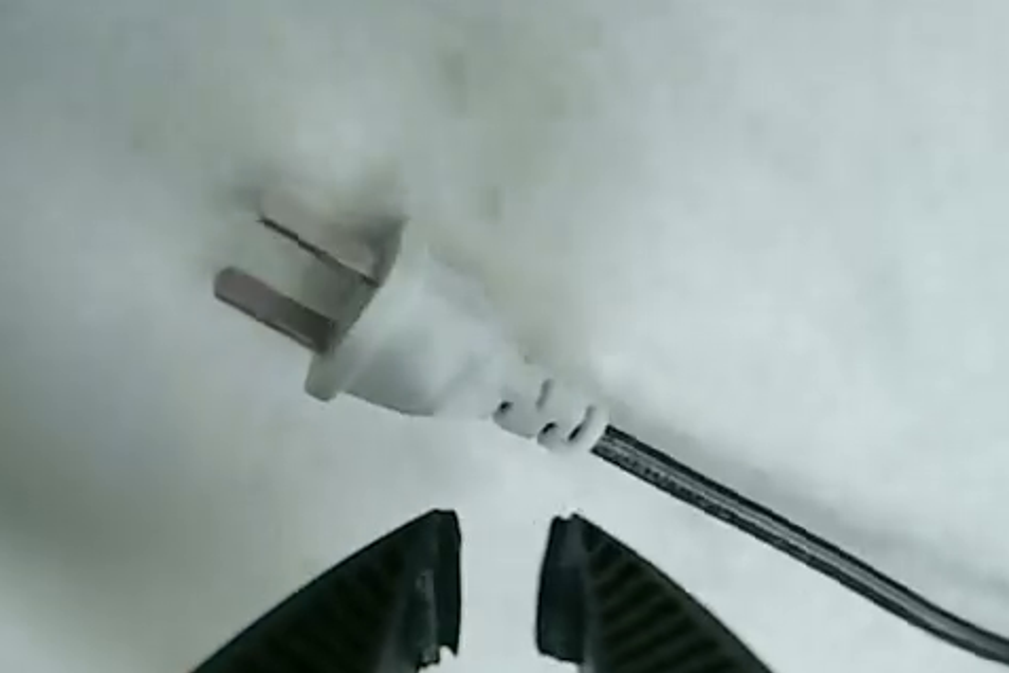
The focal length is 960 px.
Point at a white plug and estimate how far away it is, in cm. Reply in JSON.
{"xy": [419, 343], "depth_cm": 13.8}
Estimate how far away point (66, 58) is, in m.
0.126
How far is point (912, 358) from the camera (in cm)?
13.8
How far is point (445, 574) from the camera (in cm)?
12.9
